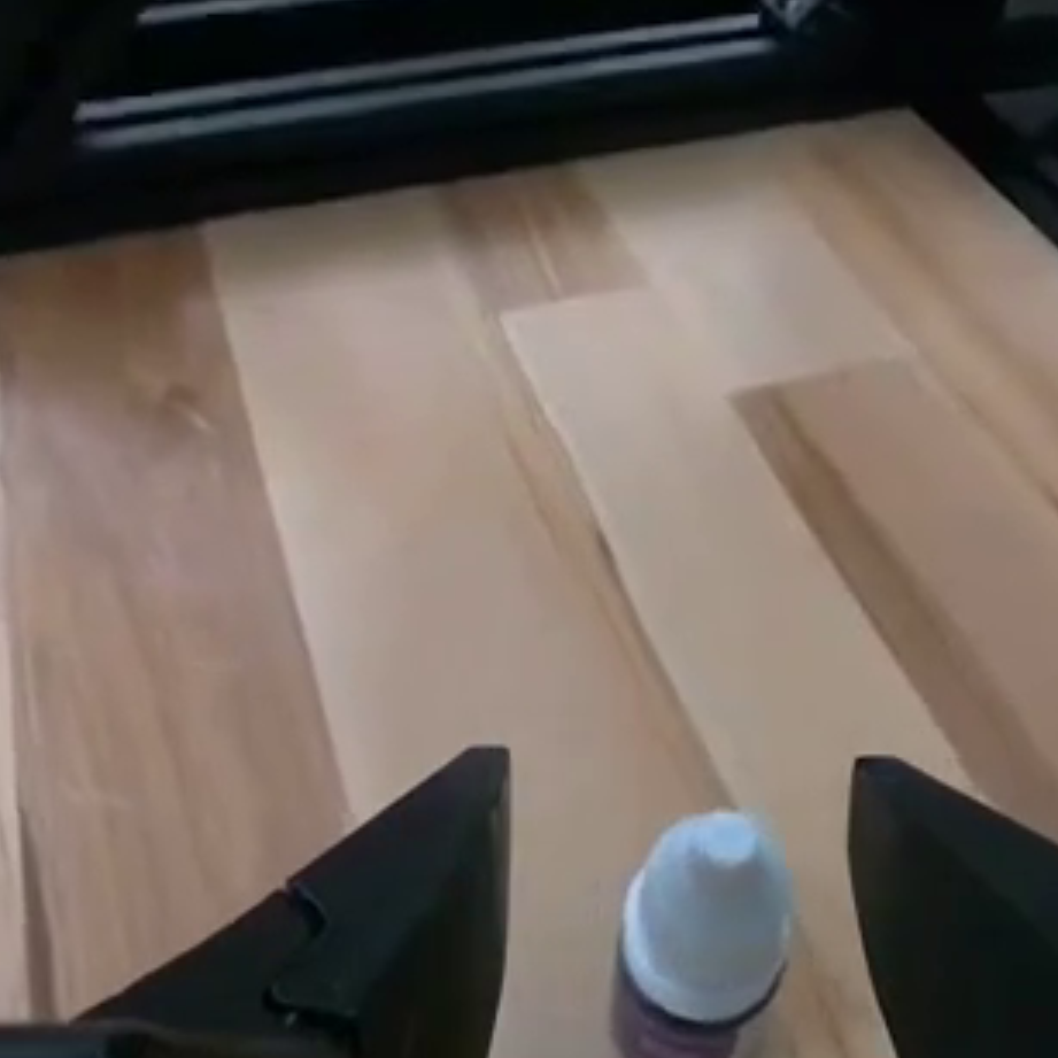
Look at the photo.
I'm about to grab the white cap located at [711, 887]. How wide is it? Use meters.
=> 0.017 meters
